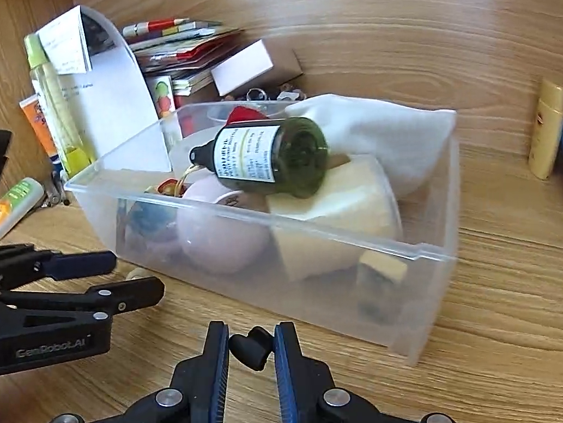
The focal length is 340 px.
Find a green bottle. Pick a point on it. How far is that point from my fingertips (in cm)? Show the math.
Where the fingertips would meet: pixel (250, 343), depth ≈ 12.9 cm
Green bottle: pixel (266, 157), depth ≈ 15.3 cm
Ahead = object depth − fingertip depth = 15.3 − 12.9 = 2.4 cm
Right of the fingertips ≈ 0.8 cm
Down from the fingertips ≈ -8.0 cm
Straight-line distance = √(ahead² + right² + down²) = √(2.4² + 0.8² + (-8.0)²) = 8.4 cm
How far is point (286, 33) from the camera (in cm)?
32.8
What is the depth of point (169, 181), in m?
0.261
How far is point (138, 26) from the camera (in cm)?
35.0
